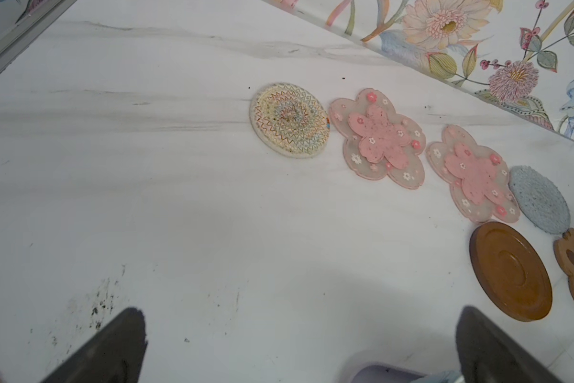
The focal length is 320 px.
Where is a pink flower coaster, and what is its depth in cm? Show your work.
Location: (383, 138)
Endpoints: (363, 90), (398, 184)
Apparent size = √((398 - 363)² + (184 - 90)²) = 100 px
Physical size ≈ 14.2 cm
Distance = focal length × physical size / apparent size = 320 × 14.2 / 100 = 45.4 cm
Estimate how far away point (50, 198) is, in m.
0.267
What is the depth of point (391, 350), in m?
0.299
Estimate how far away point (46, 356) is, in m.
0.217
